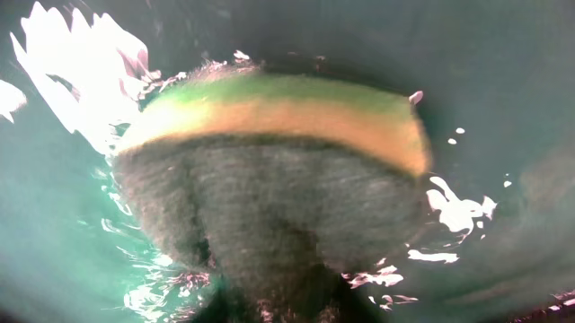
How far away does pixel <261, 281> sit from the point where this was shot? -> Approximately 2.7 in
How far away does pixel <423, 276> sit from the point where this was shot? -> Approximately 3.8 in
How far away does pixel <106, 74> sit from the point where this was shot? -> Approximately 2.5 in
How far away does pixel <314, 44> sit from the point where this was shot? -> Approximately 2.4 in
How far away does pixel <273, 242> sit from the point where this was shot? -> Approximately 2.7 in
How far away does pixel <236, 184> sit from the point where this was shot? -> Approximately 2.5 in
